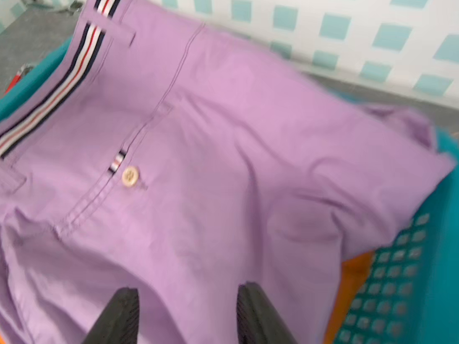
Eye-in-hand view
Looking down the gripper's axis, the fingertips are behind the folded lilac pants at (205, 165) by 122 millimeters.
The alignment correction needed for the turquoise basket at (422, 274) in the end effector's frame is 125 millimeters right and 35 millimeters down.
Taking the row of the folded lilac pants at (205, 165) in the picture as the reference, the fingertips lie below it.
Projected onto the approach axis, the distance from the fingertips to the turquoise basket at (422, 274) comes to 46 millimeters.
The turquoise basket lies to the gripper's right.
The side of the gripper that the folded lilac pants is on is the right.
